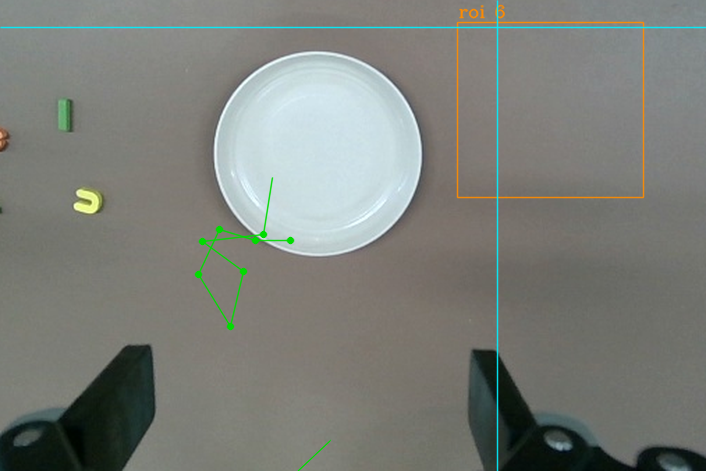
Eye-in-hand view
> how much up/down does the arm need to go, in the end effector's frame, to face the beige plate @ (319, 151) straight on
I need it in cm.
3.0 cm up
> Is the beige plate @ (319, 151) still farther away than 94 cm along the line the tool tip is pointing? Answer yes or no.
no
